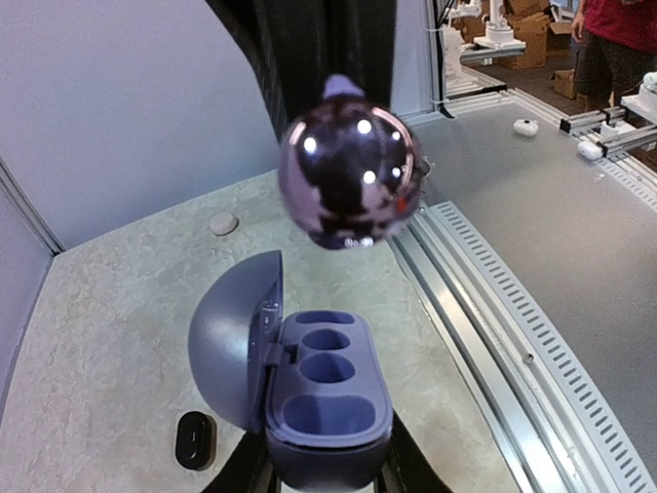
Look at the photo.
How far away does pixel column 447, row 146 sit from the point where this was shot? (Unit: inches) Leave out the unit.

25.5

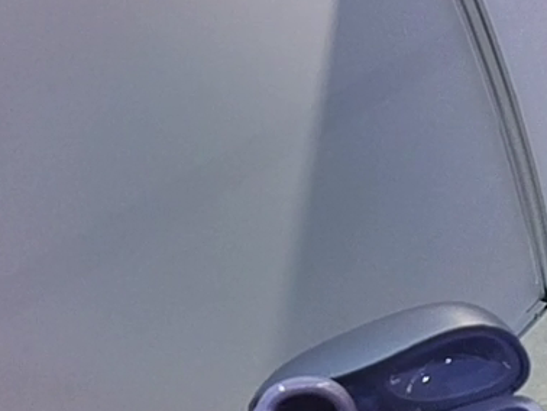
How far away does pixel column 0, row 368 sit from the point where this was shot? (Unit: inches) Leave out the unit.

19.4

